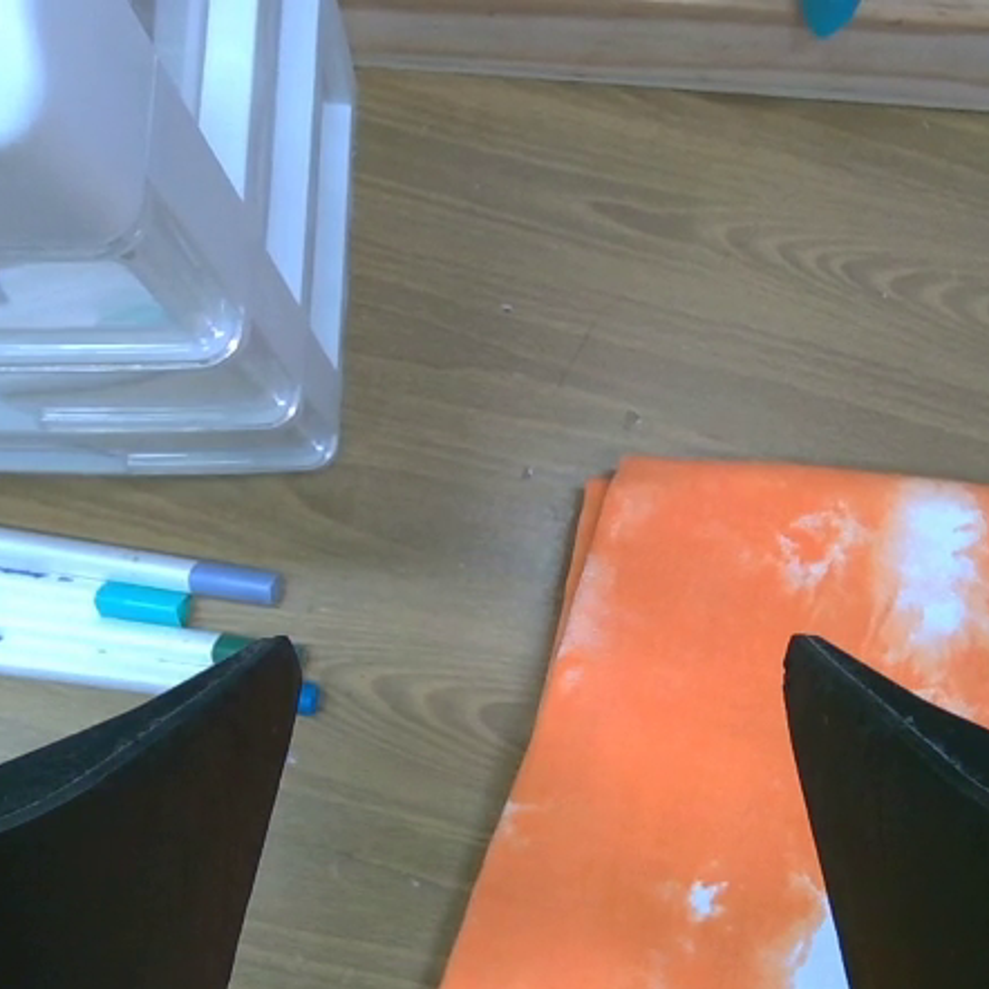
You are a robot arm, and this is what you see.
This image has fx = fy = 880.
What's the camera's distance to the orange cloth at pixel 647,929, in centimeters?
31.2

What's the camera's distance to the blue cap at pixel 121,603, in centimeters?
31.7

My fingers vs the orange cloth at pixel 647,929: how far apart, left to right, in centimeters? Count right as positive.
3.3

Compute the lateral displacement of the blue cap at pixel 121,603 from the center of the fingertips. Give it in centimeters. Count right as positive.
-15.7

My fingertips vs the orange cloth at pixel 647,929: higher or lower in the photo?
higher

